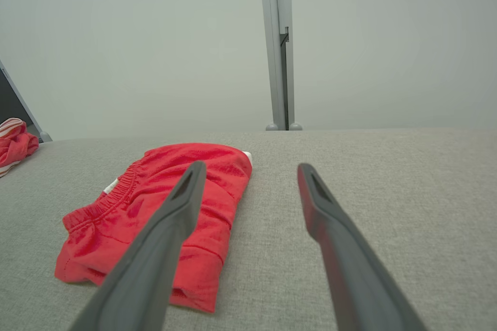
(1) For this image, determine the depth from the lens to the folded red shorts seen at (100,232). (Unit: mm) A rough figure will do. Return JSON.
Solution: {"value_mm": 198}
